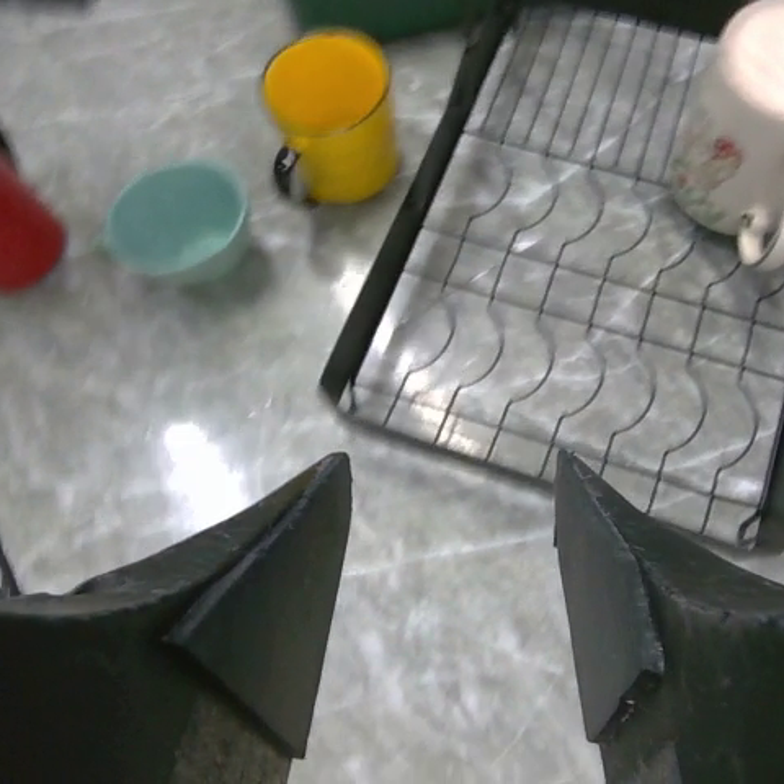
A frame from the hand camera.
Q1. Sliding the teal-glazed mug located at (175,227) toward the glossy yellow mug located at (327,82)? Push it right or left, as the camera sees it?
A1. right

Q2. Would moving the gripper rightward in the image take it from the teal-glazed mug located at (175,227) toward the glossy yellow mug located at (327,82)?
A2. yes

